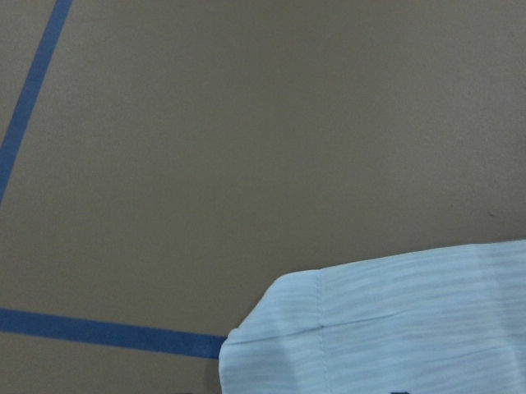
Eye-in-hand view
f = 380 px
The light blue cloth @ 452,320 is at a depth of 7.1in.
